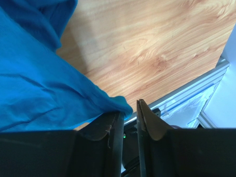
Which direction, left or right, aligns the end effector with the metal rail at column 185, row 95?
right

Teleop check — nudging the hand 30 centimeters forward, would it still be short of the metal rail at column 185, row 95?
no

how far left-right is the teal cloth at column 120, row 102 relative to the hand
(Unit: cm)
left by 0.7 centimeters

